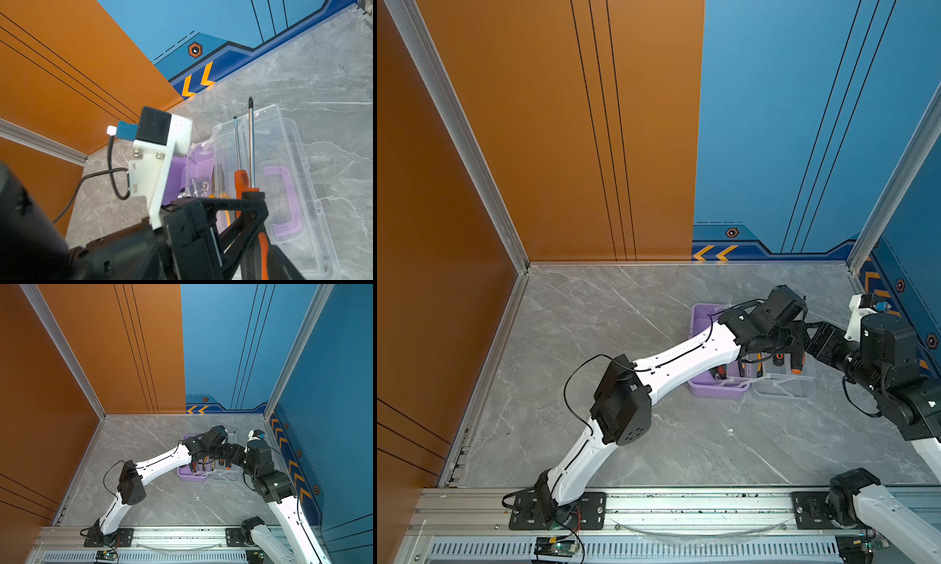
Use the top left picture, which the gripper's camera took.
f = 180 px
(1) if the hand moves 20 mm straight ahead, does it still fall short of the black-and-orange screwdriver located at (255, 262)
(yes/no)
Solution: Yes.
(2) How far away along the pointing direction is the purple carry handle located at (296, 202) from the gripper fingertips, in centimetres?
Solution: 20.2 cm.
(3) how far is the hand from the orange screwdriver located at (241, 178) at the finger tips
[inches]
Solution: 7.1 in.
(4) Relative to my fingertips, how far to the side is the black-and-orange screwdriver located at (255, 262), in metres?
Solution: Right: 0.040 m.
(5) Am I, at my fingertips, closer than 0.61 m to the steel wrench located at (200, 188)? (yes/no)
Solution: Yes.
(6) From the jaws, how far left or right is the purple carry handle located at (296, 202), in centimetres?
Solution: Right: 16.6 cm.
